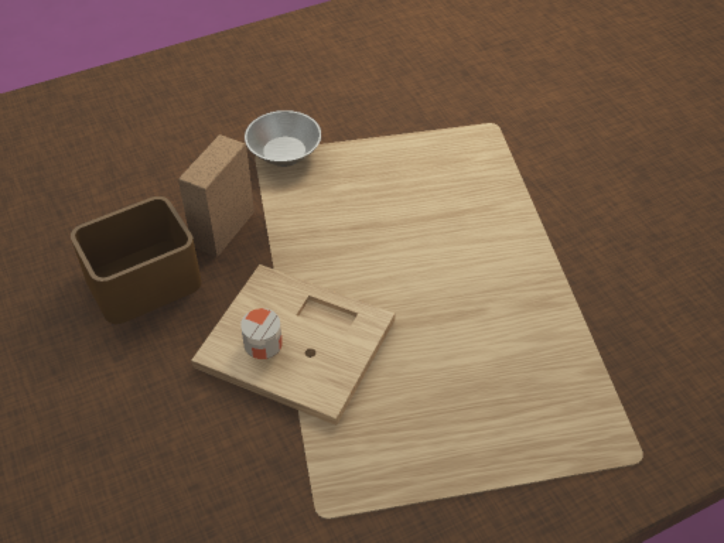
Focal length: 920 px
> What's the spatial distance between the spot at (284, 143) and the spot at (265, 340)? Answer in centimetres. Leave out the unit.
28.7
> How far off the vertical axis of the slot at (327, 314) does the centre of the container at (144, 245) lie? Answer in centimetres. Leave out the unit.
18.3
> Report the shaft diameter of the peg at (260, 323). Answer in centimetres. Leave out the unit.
3.4
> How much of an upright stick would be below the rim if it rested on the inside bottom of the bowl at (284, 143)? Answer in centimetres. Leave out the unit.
2.1
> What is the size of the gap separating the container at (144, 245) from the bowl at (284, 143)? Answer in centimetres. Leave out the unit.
12.0
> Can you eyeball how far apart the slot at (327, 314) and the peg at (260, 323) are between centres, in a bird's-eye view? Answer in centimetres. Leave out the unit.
6.5
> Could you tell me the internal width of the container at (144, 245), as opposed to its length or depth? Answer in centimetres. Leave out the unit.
6.8
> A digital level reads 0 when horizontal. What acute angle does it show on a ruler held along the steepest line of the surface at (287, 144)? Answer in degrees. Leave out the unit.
1
